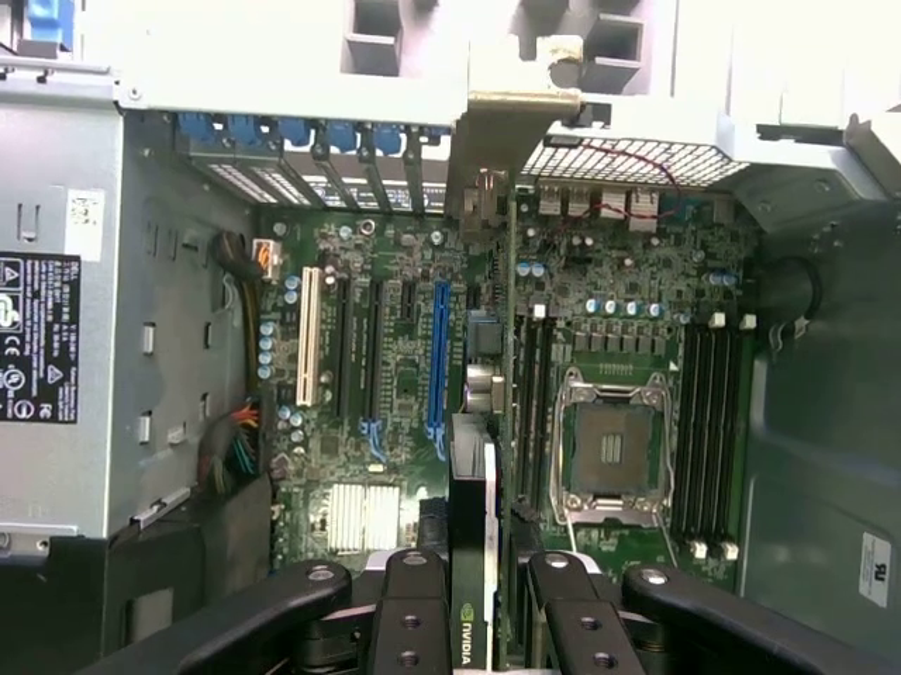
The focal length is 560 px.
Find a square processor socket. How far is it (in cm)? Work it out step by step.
Location: (614, 435)
Edges: (609, 495), (614, 405)
Size in pixels = √((614 - 609)² + (495 - 405)²) = 90 px
Actual size ≈ 5.9 cm
Depth = focal length · actual size / size in pixels = 560 · 5.9 / 90 = 36.7 cm
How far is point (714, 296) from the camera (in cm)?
36.0
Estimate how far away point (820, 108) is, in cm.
37.8
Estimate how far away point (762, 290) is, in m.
0.355
